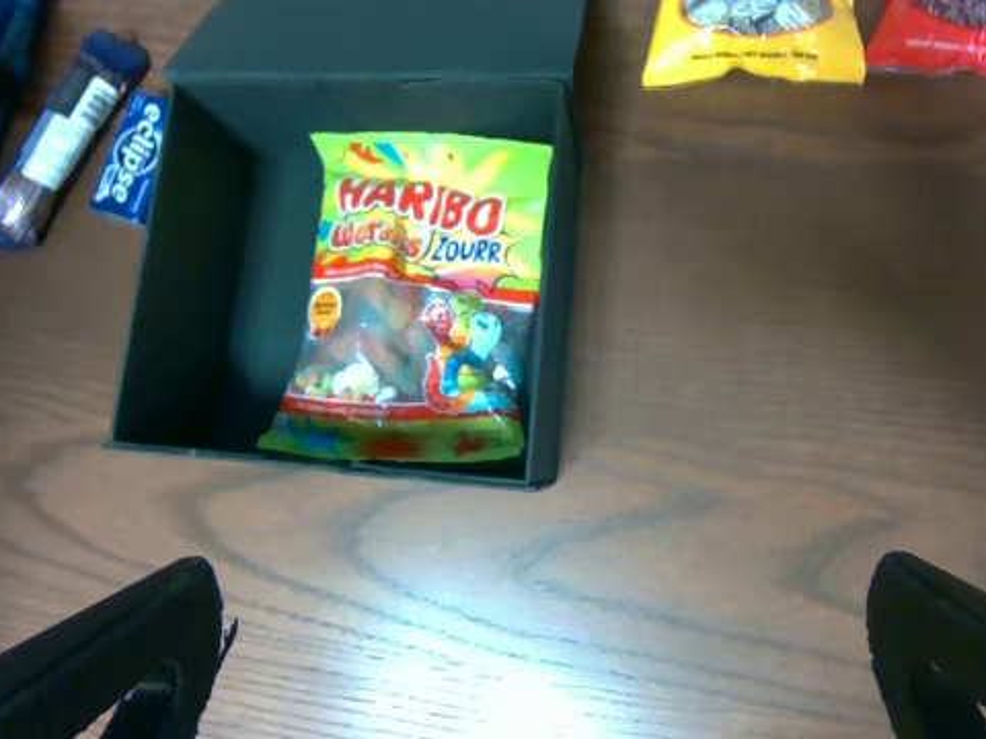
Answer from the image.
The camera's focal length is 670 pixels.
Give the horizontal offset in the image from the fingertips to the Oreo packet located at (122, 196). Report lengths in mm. 241 millimeters to the left
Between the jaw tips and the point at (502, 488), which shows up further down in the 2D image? the jaw tips
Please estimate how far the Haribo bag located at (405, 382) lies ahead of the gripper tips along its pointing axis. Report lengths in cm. 24 centimeters
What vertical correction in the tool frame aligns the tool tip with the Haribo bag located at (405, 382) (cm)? 8 centimeters down
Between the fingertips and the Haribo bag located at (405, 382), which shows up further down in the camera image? the fingertips
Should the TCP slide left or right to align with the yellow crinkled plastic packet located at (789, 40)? right
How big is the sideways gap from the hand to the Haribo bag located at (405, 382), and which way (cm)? 7 centimeters to the left
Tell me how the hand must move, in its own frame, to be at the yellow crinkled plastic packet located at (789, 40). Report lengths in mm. 128 millimeters to the right, 82 millimeters up and 306 millimeters forward
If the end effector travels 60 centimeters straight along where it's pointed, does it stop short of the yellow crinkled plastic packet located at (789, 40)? no
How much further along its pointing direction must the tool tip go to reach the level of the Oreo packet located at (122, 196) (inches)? 12 inches
